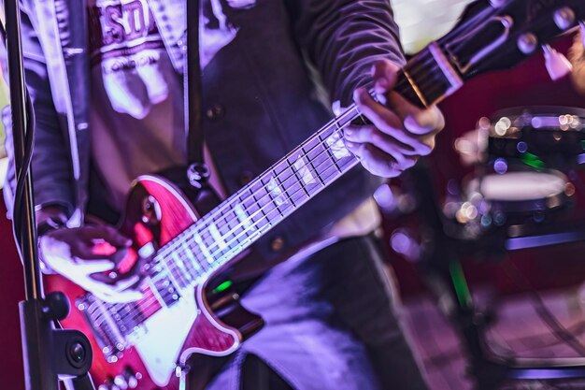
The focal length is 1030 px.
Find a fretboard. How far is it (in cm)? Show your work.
Location: (281, 188)
Edge pixels: (169, 275), (435, 67)
Span in pixels = sqrt((435 - 169)^2 + (275 - 67)^2) = 338 px
Physical span ≈ 39.3 cm
Depth = focal length * physical span / span in pixels = 1030 * 39.3 / 338 = 119.8 cm
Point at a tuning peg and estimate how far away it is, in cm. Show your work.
Location: (556, 64)
Edge pixels: (544, 45), (564, 76)
Span in pixels = sqrt((564 - 544)^2 + (76 - 45)^2) = 37 px
Physical span ≈ 3.8 cm
Depth = focal length * physical span / span in pixels = 1030 * 3.8 / 37 = 105.8 cm
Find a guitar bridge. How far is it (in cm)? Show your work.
Location: (102, 326)
Edge pixels: (84, 295), (120, 357)
Span in pixels = sqrt((120 - 84)^2 + (357 - 295)^2) = 72 px
Physical span ≈ 8.7 cm
Depth = focal length * physical span / span in pixels = 1030 * 8.7 / 72 = 124.5 cm
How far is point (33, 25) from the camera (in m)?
1.348
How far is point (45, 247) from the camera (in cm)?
127.7
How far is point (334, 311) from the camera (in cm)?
122.0
